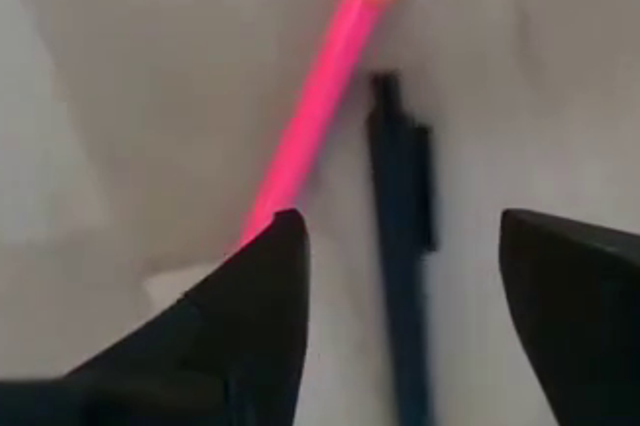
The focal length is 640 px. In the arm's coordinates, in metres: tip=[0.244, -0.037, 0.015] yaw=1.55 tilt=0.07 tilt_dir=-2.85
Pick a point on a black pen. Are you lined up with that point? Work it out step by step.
Black pen: pixel (403, 250)
Where the gripper would land: (403, 190)
Gap right in the image ≈ 0.001 m
Gap up in the image ≈ -0.015 m
Image right, in the arm's axes = (cos(yaw), sin(yaw)) = (cos(1.55), sin(1.55)) = (0.021, 1.000)
Image up, in the arm's axes = (-sin(yaw), cos(yaw)) = (-1.000, 0.021)
Move = gap right × image right + gap up × image up = 0.001 × (0.021, 1.000) + (-0.015) × (-1.000, 0.021) = (0.015, 0.001) m
New position = tip + move = (0.244, -0.037) + (0.015, 0.001) = (0.259, -0.036) m
Length of the move = √(0.015² + 0.001²) = 0.015 m
Lined up (within 0.02 m)? 0.015 < 0.02, so yes
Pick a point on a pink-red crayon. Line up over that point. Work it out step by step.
Pink-red crayon: pixel (320, 101)
Where the gripper would land: (403, 190)
Gap right in the image ≈ -0.016 m
Gap up in the image ≈ 0.020 m
Image right, in the arm's axes = (cos(yaw), sin(yaw)) = (cos(1.55), sin(1.55)) = (0.021, 1.000)
Image up, in the arm's axes = (-sin(yaw), cos(yaw)) = (-1.000, 0.021)
Move = gap right × image right + gap up × image up = -0.016 × (0.021, 1.000) + 0.020 × (-1.000, 0.021) = (-0.020, -0.016) m
New position = tip + move = (0.244, -0.037) + (-0.020, -0.016) = (0.224, -0.053) m
Length of the move = √((-0.020)² + (-0.016)²) = 0.026 m
Lined up before the move (within 0.02 m)? 0.026 ≥ 0.02, so no
